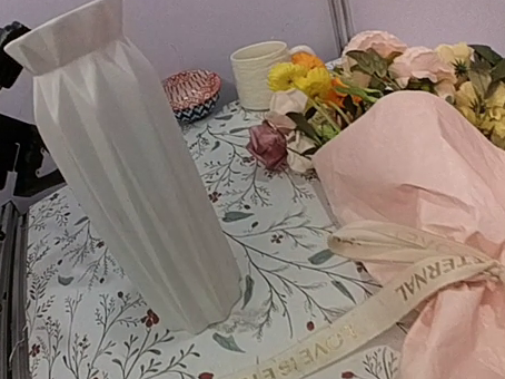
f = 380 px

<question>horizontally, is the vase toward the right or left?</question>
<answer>Left.</answer>
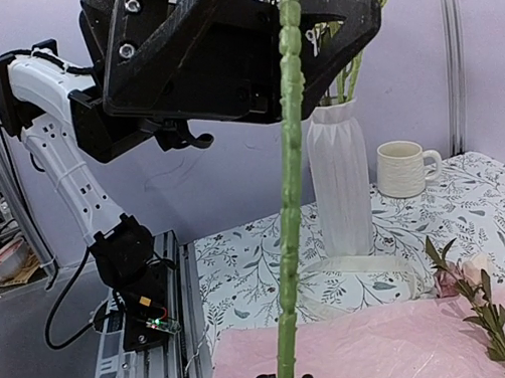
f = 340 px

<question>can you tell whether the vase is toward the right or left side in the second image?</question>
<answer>Right.</answer>
